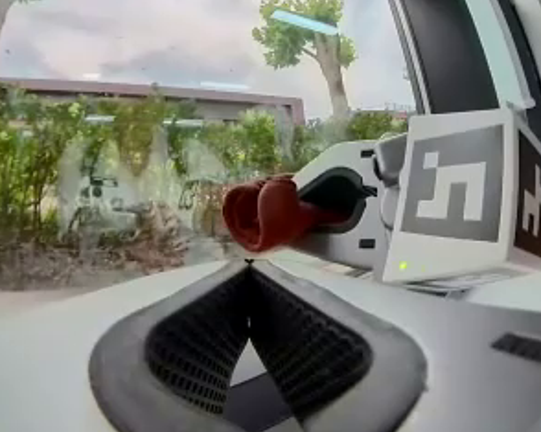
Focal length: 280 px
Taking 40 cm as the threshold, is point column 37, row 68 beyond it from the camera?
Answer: no
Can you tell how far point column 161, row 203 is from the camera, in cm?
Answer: 28.0 cm
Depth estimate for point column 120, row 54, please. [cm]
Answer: 22.5 cm
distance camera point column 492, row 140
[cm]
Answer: 10.6 cm
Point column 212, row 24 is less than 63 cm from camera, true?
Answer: yes
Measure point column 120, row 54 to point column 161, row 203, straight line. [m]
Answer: 0.163 m
